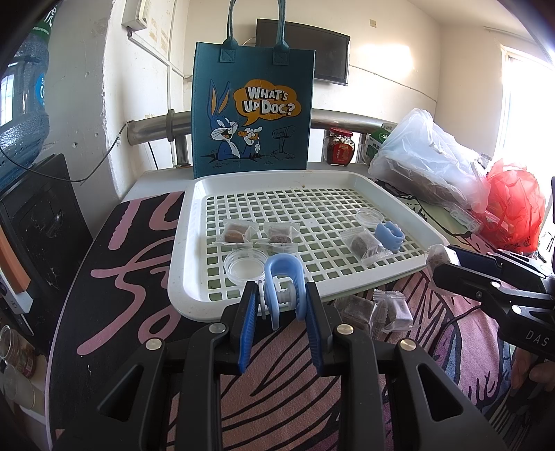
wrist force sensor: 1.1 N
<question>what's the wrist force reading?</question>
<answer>The wrist force sensor reads 1.1 N.</answer>
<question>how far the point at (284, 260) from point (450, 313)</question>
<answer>8.0 inches</answer>
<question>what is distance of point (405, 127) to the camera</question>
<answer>15.3 inches</answer>
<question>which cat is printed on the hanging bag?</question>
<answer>It's a cartoon rabbit on the bag, not a cat.</answer>
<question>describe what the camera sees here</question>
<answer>A white-rimmed tray with small clear packets and round items sits on a dark patterned tablecloth, with black gripper parts in front and bags and a wall-mounted screen behind.</answer>
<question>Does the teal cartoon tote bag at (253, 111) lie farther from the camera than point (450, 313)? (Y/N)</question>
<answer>Y</answer>
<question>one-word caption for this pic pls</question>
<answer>Tabletop</answer>
